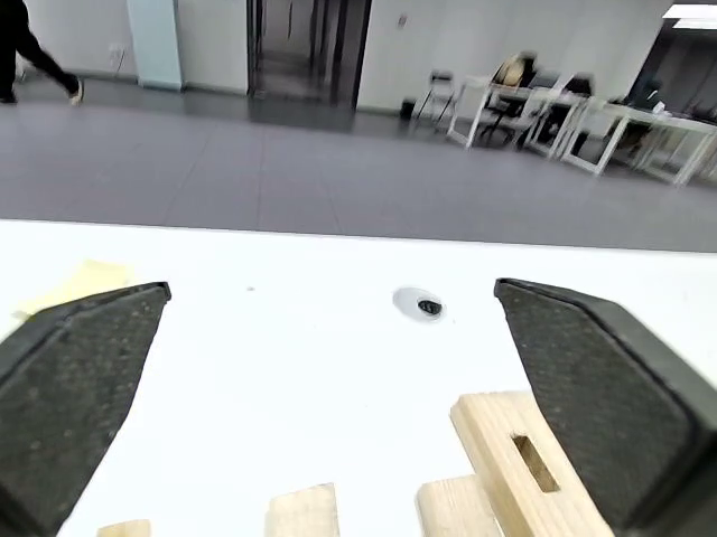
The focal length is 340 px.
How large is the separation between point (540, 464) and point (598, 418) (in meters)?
0.211

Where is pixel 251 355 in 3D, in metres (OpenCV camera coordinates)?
(-0.090, 0.067, 0.301)

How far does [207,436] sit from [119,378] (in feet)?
0.618

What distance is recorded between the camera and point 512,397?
26.9 cm

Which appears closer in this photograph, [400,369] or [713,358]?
[400,369]

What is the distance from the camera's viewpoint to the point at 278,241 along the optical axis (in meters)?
0.465

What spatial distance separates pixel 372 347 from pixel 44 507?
0.285 metres

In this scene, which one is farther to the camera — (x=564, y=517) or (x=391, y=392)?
(x=391, y=392)

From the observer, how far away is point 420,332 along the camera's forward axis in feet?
1.170

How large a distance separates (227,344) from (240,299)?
0.063 m

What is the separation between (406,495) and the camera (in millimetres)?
223

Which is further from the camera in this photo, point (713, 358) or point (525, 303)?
point (713, 358)

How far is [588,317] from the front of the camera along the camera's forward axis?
0.064m

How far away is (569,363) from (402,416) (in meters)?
0.225

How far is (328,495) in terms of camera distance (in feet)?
0.710

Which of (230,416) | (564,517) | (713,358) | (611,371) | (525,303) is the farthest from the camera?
(713,358)

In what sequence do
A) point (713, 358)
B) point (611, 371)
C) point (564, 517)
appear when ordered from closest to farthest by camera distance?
point (611, 371) → point (564, 517) → point (713, 358)

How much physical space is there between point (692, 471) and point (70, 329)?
0.325 ft

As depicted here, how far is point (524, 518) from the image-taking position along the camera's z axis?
7.71 inches

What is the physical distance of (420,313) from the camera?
15.11 inches

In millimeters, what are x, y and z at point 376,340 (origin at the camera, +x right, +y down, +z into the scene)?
(24, 61, 339)

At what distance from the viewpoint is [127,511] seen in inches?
7.64

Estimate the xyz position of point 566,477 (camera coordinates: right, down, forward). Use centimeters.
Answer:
(13.8, 12.8, 22.0)
